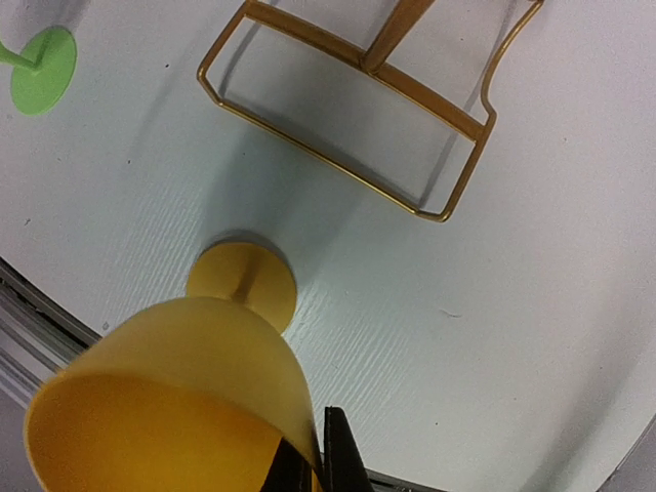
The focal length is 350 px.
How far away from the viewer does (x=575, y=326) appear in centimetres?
24.6

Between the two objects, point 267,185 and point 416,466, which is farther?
point 416,466

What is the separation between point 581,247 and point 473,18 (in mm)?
198

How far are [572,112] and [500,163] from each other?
3.45 inches

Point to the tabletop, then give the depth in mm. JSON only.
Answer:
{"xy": [533, 306], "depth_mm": 240}

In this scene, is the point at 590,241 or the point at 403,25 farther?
the point at 590,241

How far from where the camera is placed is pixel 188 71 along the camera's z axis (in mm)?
205

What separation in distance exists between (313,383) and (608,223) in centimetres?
27.9

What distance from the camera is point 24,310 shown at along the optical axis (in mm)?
229

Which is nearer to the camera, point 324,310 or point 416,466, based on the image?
point 324,310

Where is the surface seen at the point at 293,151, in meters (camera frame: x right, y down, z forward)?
(-0.017, -0.060, 0.216)

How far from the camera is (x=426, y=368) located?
0.801ft

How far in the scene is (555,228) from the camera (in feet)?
0.758

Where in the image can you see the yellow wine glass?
(196, 360)

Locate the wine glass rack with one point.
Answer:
[410,90]

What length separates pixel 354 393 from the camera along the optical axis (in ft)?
0.803

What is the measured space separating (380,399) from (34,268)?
29.6 cm

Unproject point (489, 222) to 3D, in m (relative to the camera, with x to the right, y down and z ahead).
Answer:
(0.118, -0.017, 0.228)

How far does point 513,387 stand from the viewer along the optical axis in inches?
9.91

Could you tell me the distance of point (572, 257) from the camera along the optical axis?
23.5 cm
